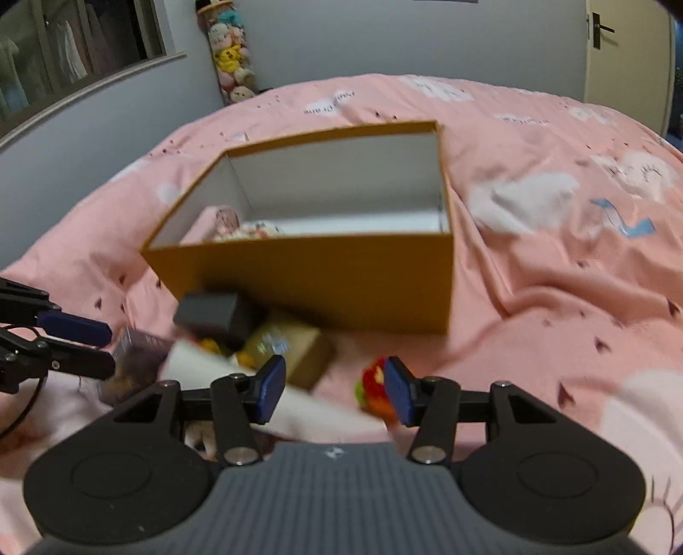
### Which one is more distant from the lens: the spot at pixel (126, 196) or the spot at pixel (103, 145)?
the spot at pixel (103, 145)

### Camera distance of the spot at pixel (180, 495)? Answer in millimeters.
39 mm

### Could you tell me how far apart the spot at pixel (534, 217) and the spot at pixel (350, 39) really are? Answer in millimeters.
2041 mm

